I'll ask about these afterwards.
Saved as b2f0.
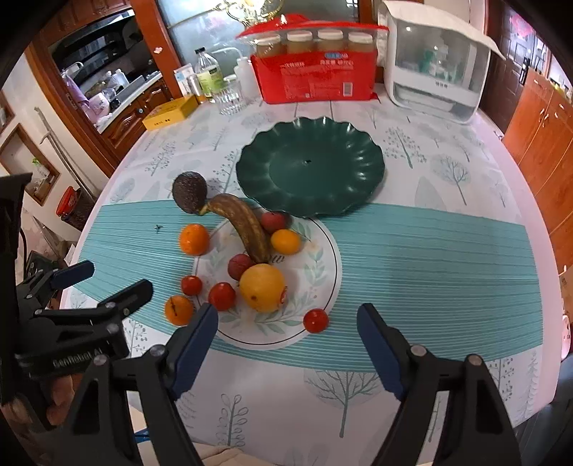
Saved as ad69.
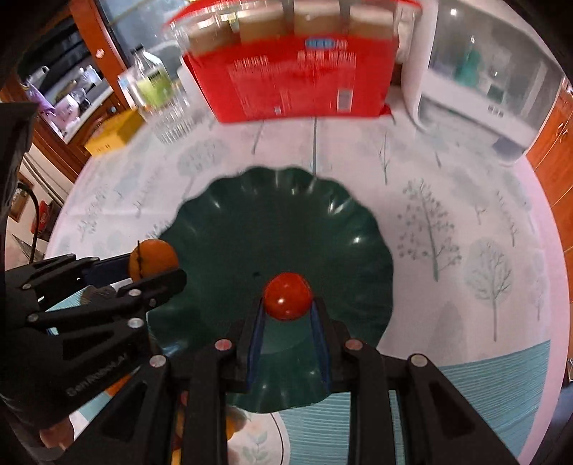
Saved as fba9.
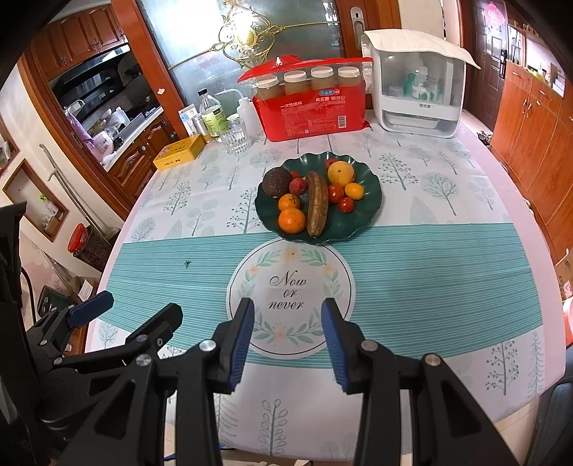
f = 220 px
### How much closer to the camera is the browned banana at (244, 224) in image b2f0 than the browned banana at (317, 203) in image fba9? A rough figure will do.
7 centimetres

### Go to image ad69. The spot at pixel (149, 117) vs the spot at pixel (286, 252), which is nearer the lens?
The spot at pixel (286, 252)

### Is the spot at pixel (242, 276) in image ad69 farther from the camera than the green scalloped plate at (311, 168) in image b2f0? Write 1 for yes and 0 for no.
0

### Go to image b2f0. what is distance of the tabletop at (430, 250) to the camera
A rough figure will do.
26 centimetres

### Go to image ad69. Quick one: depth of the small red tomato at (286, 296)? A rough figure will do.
11 centimetres

